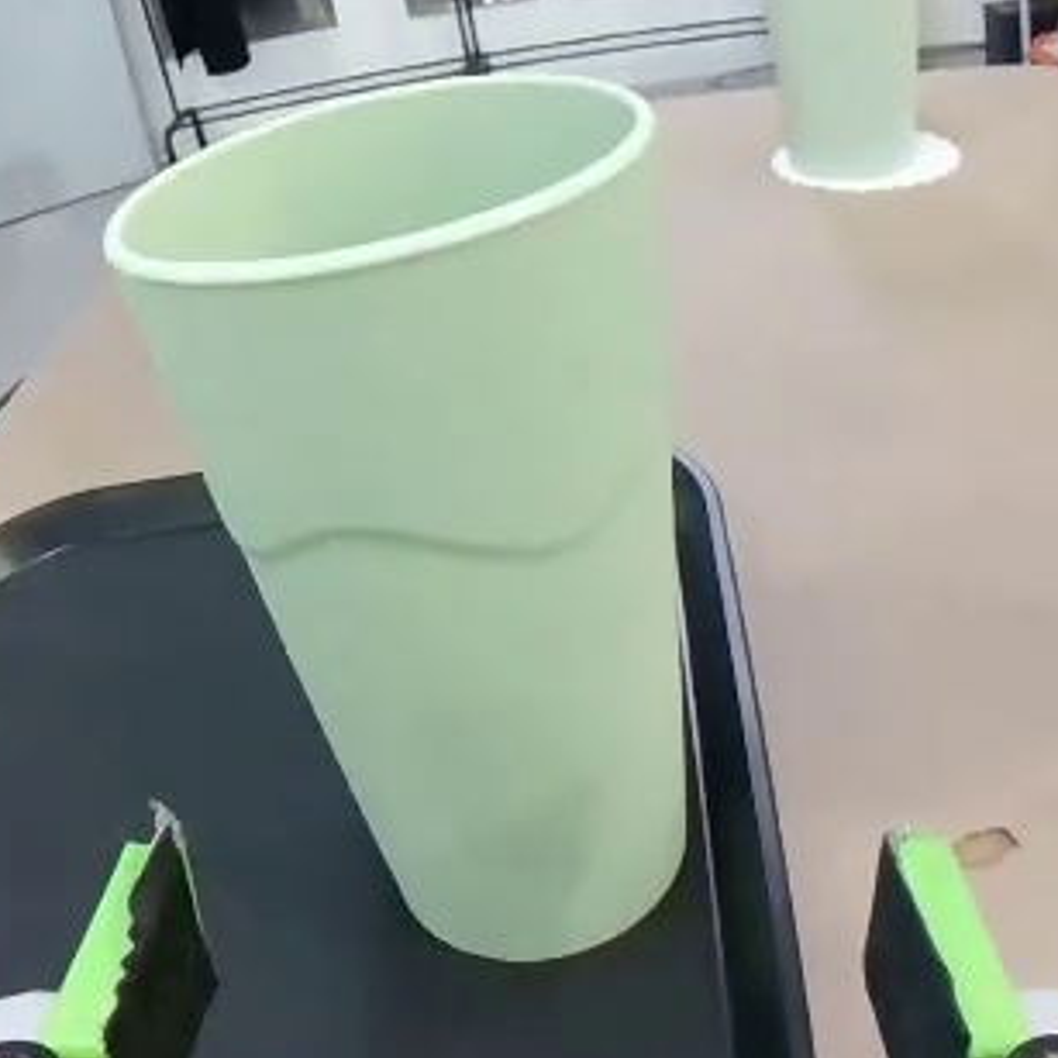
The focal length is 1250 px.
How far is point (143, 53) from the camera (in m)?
3.67
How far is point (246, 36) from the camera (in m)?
3.58
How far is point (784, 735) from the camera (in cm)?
29.2
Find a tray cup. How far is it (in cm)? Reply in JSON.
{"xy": [394, 298], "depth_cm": 15.4}
